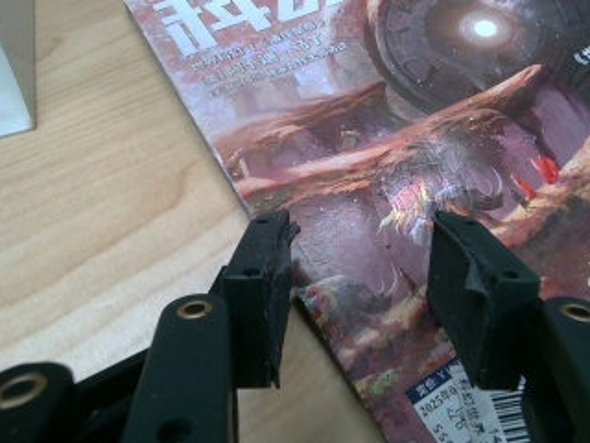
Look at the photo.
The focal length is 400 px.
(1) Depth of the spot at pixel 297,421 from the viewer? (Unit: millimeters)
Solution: around 97 mm
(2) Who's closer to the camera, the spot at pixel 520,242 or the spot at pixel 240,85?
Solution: the spot at pixel 520,242
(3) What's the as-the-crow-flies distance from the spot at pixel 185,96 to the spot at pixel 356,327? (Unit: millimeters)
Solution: around 108 mm
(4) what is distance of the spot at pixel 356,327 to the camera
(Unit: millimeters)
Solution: around 108 mm
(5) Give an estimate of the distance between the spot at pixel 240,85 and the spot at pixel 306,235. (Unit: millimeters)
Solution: around 71 mm
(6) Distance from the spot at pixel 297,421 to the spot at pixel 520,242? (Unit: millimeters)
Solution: around 76 mm
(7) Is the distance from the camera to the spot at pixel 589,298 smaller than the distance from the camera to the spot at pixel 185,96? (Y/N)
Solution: Y
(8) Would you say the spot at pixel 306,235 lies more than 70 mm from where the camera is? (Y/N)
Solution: Y
